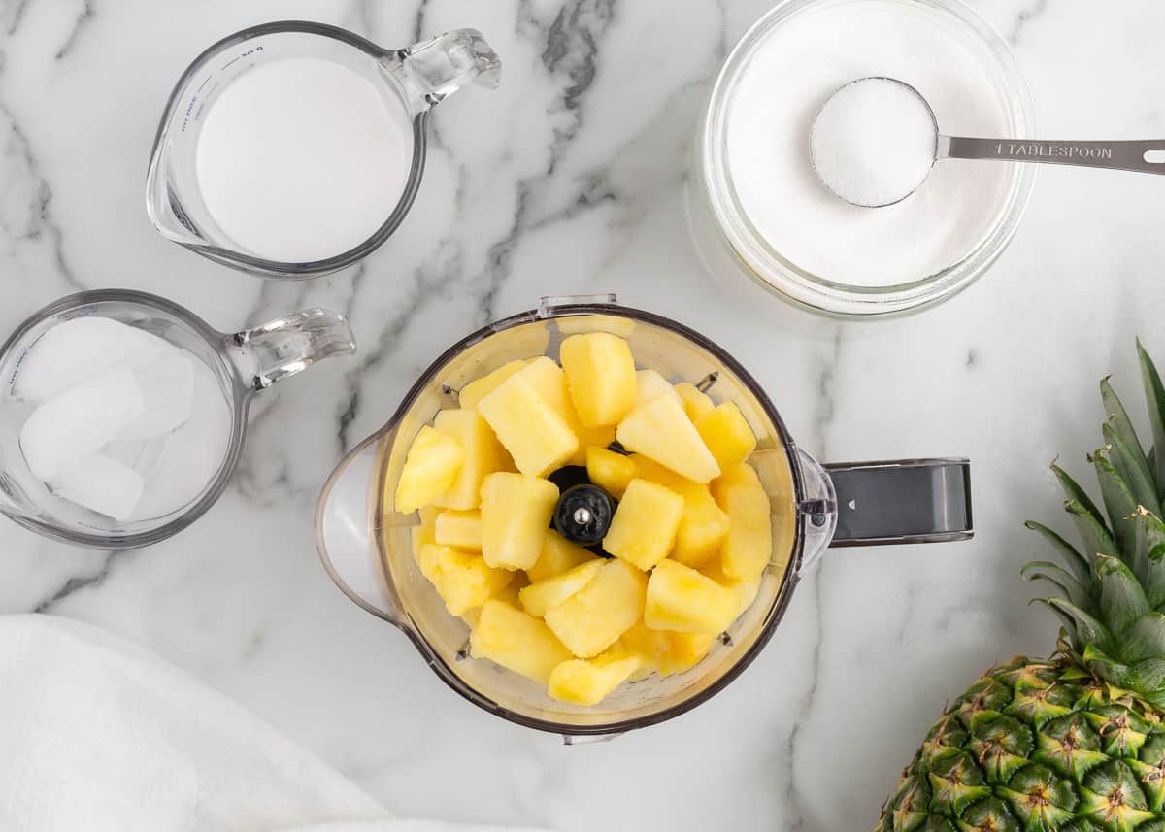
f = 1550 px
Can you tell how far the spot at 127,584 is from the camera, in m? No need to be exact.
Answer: ~0.61 meters
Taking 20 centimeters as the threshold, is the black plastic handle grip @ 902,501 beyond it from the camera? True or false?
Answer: true
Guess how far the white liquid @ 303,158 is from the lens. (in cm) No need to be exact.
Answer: ~58 centimeters
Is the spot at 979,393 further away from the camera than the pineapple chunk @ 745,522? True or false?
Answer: true
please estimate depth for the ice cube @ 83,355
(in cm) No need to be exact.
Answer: ~58 centimeters
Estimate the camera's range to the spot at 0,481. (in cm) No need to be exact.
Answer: ~57 centimeters
